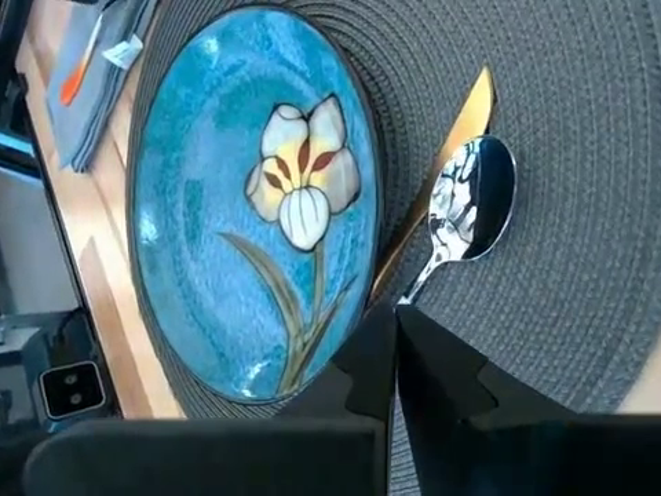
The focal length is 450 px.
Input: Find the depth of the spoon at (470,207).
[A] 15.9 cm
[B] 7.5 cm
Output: A
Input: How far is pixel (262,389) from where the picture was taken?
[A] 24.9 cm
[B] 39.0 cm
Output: A
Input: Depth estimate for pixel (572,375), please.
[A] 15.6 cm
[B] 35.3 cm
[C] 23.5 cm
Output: A
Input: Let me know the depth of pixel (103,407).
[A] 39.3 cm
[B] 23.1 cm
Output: A
